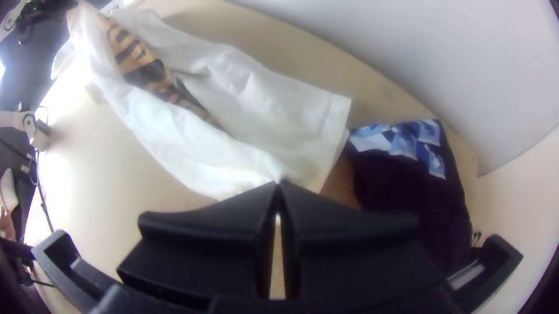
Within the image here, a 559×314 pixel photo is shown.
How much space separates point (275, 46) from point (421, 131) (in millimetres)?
323

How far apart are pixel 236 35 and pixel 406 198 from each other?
44.2 cm

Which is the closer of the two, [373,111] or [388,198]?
[388,198]

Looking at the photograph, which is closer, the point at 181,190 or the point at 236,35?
the point at 181,190

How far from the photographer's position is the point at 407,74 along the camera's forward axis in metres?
0.49

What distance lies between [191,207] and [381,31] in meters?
0.58

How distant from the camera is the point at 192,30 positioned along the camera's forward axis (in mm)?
409

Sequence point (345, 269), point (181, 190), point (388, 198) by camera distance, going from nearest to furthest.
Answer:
point (345, 269)
point (388, 198)
point (181, 190)

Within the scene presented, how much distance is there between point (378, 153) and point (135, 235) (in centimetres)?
36.9

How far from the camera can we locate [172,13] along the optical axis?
45.4 cm

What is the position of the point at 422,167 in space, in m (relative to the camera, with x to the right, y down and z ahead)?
(0.191, 0.046, 0.217)

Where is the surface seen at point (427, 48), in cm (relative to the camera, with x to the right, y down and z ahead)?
(38.4, -22.2, 38.2)

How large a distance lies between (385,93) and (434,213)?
0.811ft

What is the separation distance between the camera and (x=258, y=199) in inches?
2.92

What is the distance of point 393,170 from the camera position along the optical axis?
21.9 centimetres

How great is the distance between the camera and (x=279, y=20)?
1.434ft

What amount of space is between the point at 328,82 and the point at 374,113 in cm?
10.0

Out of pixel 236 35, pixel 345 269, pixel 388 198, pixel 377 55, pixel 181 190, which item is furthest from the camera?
pixel 377 55

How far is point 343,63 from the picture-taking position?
381 mm

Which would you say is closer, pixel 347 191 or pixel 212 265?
pixel 212 265

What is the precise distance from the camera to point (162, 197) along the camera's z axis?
0.25m

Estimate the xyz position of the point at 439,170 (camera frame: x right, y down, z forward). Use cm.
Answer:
(23.1, 5.3, 21.8)

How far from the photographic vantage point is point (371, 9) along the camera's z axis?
1.341 feet
